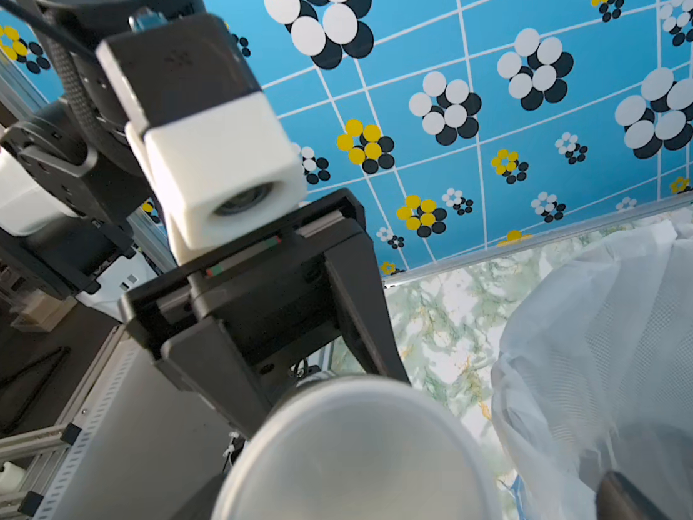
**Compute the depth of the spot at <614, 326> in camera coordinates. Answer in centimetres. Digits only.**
31.9

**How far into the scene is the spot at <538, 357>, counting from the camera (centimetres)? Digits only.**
29.7

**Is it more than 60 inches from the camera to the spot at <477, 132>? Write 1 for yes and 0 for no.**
0

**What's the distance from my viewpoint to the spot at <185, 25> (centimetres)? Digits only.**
10.7

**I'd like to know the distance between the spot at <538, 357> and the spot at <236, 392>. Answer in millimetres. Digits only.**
235

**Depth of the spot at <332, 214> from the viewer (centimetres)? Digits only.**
19.1

